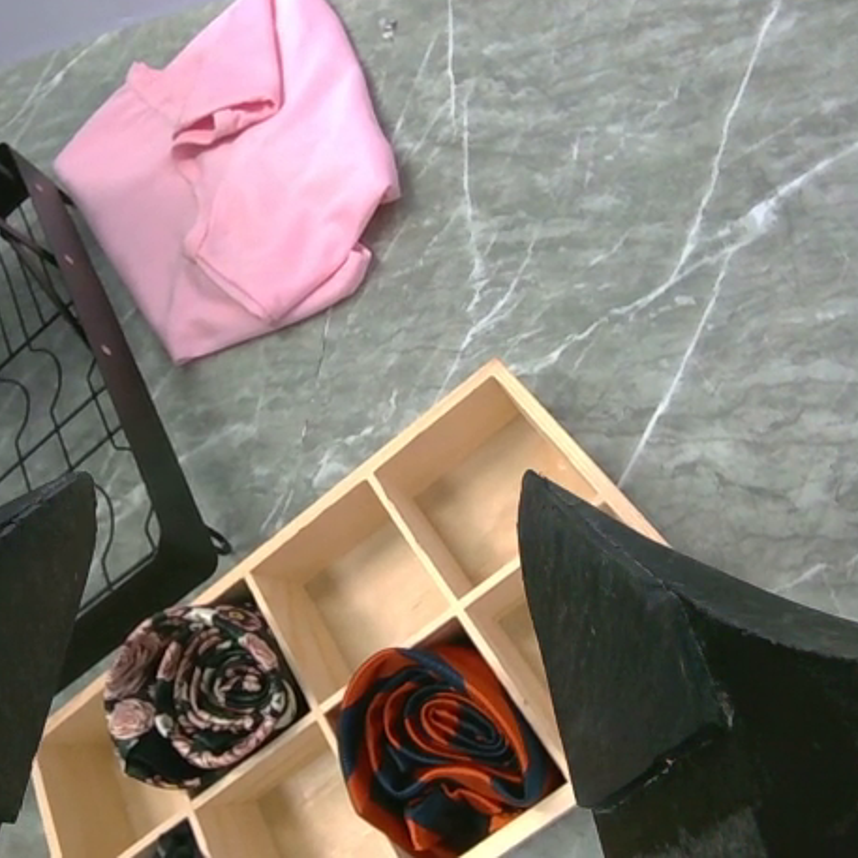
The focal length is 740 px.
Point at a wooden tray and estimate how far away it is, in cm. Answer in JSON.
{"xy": [357, 558], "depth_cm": 38.2}
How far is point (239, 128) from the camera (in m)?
0.524
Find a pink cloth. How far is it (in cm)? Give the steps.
Pixel: (231, 173)
Edge pixels: (109, 254), (366, 92)
Span in the image = sqrt((366 - 109)**2 + (254 - 92)**2) = 304 px
Actual span ~ 22.3 cm
Depth = focal length * actual span / span in the image = 740 * 22.3 / 304 = 54.3 cm
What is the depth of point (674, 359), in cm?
34.9
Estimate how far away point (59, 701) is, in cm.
41.7
